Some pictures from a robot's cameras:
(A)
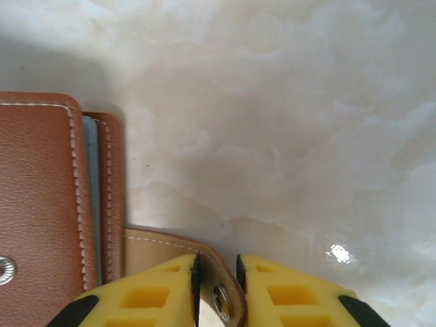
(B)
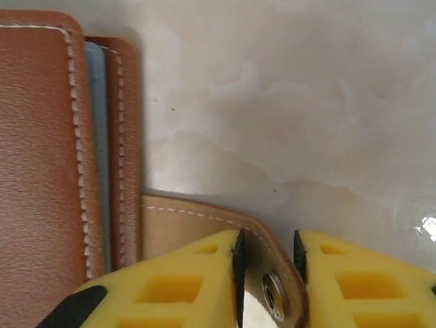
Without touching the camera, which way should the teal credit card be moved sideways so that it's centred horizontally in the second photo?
Right.
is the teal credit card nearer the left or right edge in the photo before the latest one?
Left.
